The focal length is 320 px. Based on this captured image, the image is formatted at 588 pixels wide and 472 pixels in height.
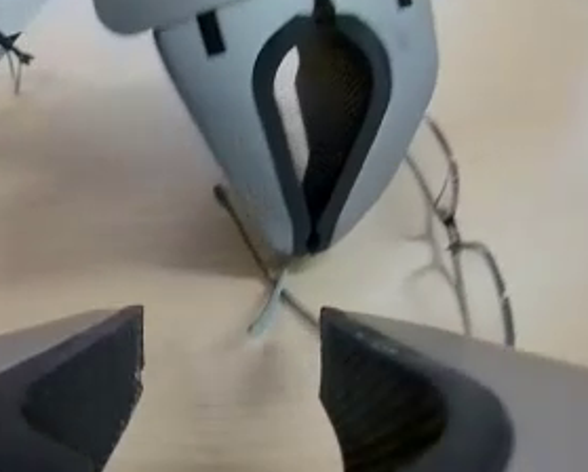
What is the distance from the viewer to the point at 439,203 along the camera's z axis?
0.18 metres

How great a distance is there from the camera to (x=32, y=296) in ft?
0.47

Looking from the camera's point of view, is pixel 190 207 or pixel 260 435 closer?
pixel 260 435

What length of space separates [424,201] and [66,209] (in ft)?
0.70

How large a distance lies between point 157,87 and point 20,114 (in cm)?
13.6

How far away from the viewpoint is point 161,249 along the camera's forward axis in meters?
0.16

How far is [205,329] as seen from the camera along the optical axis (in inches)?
5.78

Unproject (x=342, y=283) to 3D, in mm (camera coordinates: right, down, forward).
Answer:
(23, 23, 161)

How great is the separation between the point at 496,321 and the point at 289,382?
0.330ft

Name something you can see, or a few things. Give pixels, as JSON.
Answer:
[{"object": "glasses", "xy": [460, 241]}]

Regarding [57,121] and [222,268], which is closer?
[222,268]

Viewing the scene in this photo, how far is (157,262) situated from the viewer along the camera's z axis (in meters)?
0.16

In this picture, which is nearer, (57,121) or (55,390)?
(55,390)

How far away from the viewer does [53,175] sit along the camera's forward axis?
0.18m

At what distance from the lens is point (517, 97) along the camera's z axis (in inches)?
8.73

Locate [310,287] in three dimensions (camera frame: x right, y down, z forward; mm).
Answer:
(8, 25, 159)

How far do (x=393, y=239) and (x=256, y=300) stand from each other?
77 mm

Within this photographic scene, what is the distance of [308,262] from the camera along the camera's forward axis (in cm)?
16.5
